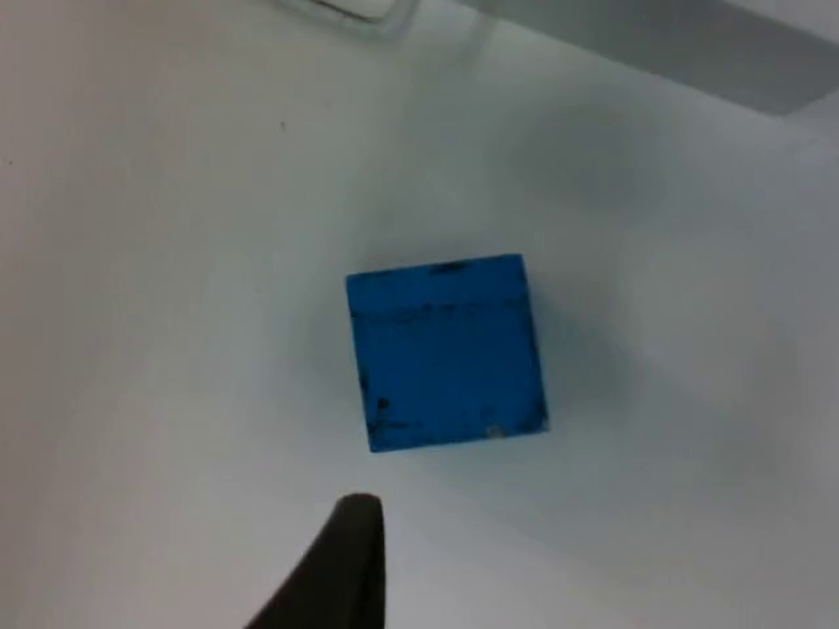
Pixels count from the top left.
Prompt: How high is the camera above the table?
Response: The lens's height over the table is 10.3 inches.

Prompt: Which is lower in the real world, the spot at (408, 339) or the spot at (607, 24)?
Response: Of the spot at (408, 339) and the spot at (607, 24), the spot at (607, 24) is lower.

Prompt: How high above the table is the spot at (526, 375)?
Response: The spot at (526, 375) is 2.0 inches above the table.

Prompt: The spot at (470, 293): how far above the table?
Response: The spot at (470, 293) is 1.9 inches above the table.

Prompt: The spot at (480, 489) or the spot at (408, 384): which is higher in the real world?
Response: Of the spot at (480, 489) and the spot at (408, 384), the spot at (408, 384) is higher.

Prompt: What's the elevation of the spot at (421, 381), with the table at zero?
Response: The spot at (421, 381) is 2.0 inches above the table.

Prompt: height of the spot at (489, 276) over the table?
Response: The spot at (489, 276) is 1.9 inches above the table.

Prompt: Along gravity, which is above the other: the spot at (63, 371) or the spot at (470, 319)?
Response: Of the spot at (63, 371) and the spot at (470, 319), the spot at (470, 319) is higher.

